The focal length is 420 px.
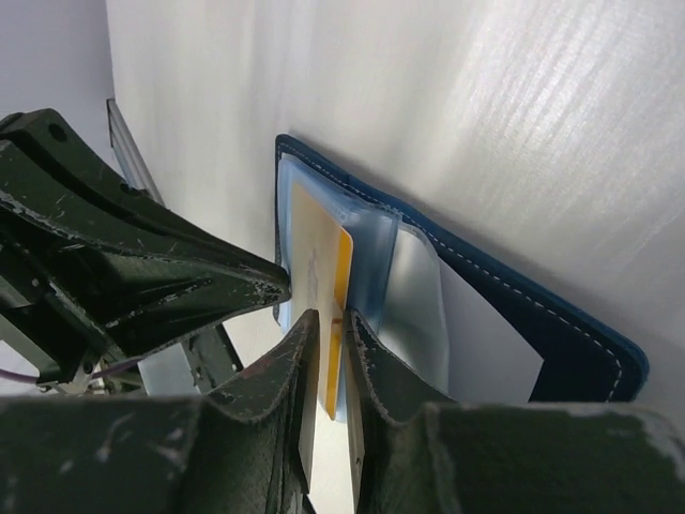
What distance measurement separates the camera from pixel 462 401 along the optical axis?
0.12 m

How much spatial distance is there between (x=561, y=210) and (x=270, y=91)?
0.15 meters

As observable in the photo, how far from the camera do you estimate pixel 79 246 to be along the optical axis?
16.3 centimetres

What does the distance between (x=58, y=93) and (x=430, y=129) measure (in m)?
0.64

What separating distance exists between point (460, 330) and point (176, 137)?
311mm

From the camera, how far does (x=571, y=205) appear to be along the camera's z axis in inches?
3.60

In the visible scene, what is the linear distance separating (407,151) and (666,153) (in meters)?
0.07

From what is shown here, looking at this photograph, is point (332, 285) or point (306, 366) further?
point (332, 285)

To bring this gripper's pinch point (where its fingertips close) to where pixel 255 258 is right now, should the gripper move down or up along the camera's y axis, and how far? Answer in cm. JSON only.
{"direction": "up", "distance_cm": 2.1}

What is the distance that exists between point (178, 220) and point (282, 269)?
5.1cm

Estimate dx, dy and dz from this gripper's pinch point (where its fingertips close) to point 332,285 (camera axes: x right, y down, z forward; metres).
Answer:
(0.000, -0.011, 0.003)

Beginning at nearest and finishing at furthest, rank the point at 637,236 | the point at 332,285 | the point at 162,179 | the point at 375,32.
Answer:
the point at 637,236 < the point at 375,32 < the point at 332,285 < the point at 162,179

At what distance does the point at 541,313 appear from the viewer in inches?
3.86

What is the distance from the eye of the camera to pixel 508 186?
103 millimetres

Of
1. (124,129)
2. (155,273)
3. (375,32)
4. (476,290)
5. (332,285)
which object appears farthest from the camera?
(124,129)

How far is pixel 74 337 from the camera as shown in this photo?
0.592ft

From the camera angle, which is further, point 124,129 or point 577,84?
point 124,129

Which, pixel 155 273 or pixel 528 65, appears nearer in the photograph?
pixel 528 65

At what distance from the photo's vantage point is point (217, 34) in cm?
23.4

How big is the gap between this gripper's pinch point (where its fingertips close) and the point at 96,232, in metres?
0.09

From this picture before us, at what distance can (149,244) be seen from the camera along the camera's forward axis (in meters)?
0.17

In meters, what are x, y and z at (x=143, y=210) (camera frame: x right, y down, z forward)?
(-0.084, -0.021, 0.176)

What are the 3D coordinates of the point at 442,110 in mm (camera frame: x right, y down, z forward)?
(28, -41, 115)

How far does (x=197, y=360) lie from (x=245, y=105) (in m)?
0.27

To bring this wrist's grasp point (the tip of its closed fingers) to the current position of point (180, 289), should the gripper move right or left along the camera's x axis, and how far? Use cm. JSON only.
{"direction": "left", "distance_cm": 6.8}

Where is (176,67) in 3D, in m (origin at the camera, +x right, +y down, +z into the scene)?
(-0.124, -0.143, 0.309)

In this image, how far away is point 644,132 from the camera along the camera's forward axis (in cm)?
7.8
